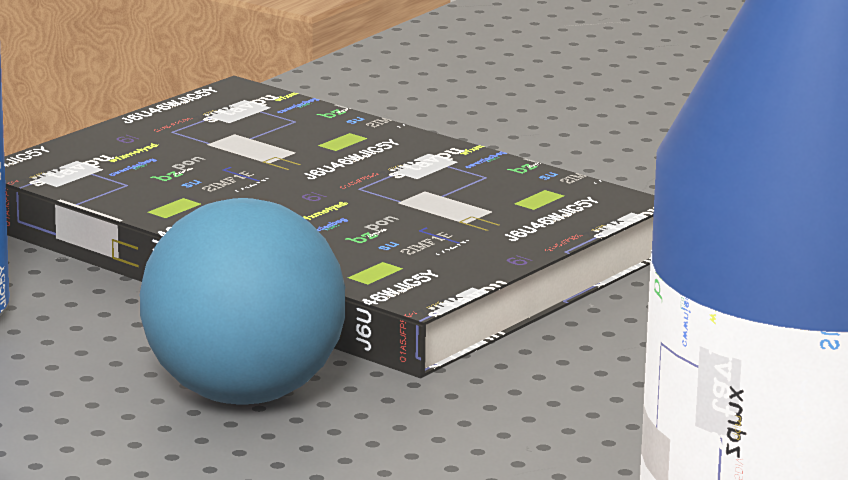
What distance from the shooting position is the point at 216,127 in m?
0.996

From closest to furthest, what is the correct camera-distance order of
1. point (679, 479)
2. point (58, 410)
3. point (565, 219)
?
1. point (679, 479)
2. point (58, 410)
3. point (565, 219)

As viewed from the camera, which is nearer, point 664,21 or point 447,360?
point 447,360

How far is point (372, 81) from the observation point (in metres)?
1.096

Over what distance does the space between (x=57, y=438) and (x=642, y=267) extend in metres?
0.210

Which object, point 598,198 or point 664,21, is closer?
point 598,198

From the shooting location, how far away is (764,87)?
0.564 metres

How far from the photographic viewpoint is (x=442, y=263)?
88.8cm

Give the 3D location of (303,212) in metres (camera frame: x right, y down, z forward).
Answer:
(-0.037, -0.008, 0.925)

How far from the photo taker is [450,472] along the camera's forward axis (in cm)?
79.6

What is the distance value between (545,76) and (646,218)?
0.188 meters

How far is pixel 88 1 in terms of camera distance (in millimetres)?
2655

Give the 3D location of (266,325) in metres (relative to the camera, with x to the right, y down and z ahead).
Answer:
(-0.042, 0.023, 0.803)

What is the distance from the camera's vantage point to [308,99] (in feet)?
3.360

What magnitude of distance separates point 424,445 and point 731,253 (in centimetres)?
25.7

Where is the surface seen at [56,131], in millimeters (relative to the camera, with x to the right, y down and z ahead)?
(-333, -98, 2725)

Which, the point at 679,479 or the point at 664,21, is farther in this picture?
the point at 664,21

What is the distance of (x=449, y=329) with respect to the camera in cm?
86.1

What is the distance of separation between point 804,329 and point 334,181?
40.0cm

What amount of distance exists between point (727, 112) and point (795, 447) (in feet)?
0.214

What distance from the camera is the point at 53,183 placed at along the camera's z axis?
3.099 ft

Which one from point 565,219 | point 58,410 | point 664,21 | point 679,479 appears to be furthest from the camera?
point 664,21

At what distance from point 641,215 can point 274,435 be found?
0.167m
